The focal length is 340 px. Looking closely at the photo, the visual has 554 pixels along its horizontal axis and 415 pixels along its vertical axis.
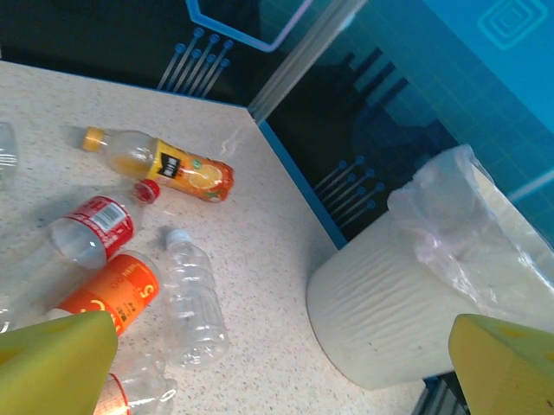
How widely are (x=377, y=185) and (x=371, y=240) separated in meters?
0.265

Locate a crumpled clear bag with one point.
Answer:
(441, 216)

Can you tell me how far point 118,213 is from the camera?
34.6 centimetres

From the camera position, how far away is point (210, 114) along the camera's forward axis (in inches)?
27.53

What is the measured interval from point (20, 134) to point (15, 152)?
0.103 metres

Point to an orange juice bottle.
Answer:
[173, 169]

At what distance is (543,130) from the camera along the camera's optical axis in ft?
1.761

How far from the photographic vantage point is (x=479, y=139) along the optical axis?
59.1cm

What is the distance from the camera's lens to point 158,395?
0.273 m

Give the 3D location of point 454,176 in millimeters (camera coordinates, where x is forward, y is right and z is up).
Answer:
(390, 207, 35)

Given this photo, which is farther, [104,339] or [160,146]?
[160,146]

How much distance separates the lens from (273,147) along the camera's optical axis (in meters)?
0.804

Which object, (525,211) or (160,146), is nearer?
(160,146)

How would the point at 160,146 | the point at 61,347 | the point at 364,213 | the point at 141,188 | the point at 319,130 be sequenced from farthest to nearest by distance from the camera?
the point at 319,130, the point at 364,213, the point at 160,146, the point at 141,188, the point at 61,347

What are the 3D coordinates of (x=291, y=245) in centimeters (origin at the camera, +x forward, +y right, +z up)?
(61.0, 2.6, -6.9)

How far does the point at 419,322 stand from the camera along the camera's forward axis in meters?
0.399

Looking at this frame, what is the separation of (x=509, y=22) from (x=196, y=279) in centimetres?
63.4

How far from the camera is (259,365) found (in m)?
0.419

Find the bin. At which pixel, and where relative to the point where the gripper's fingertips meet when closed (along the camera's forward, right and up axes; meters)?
[407,311], offset (0.314, 0.157, -0.093)

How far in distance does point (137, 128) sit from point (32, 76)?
0.483 ft
